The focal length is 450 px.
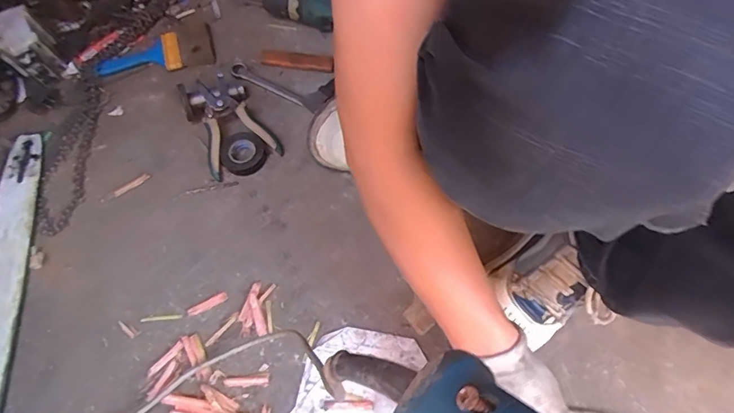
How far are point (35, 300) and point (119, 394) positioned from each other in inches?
6.81

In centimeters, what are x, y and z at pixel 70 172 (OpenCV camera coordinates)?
(-44.3, -5.1, 67.4)

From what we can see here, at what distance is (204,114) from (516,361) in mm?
535

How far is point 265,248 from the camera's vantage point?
60.0 cm

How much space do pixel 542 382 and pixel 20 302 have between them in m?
0.62

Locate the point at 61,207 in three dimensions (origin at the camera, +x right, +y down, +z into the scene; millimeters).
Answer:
(-431, 2, 637)

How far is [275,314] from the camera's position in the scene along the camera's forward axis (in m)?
0.56

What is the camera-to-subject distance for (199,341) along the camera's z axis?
55.0cm

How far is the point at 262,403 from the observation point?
1.712 ft

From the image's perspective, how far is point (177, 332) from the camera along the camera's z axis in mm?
557

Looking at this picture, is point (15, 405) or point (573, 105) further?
point (15, 405)

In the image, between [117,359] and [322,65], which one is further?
[322,65]

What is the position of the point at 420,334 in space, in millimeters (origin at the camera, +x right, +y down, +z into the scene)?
(65, 155, 546)

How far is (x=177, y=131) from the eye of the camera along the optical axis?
679mm

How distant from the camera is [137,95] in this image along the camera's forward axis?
0.72m

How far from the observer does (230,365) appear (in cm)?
54.1

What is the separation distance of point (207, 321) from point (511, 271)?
37.1 cm

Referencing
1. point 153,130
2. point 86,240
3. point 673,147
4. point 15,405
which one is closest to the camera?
point 673,147

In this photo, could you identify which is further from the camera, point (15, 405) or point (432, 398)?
point (15, 405)

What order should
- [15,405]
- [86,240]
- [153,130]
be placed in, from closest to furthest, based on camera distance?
1. [15,405]
2. [86,240]
3. [153,130]

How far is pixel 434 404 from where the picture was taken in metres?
0.14

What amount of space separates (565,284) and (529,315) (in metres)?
0.05

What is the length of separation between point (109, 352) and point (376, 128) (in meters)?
0.46
